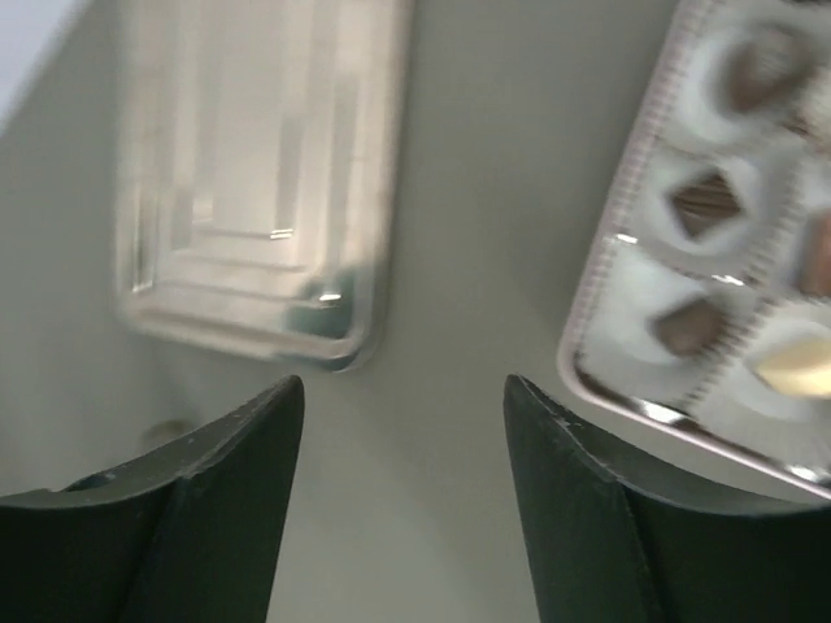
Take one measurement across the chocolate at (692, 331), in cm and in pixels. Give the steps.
Physical size ~ 2.1 cm
Edges: (680, 307), (701, 349)
Size in the image = sqrt((701 - 680)**2 + (349 - 307)**2) = 47 px
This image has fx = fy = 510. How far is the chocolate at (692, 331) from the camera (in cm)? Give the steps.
Depth = focal length * physical size / size in the image = 510 * 2.1 / 47 = 22.8 cm
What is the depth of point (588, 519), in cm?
8.0
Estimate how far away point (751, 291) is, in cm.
22.2
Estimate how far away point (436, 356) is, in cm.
32.0
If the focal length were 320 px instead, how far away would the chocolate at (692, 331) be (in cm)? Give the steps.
Depth = focal length * physical size / size in the image = 320 * 2.1 / 47 = 14.3 cm
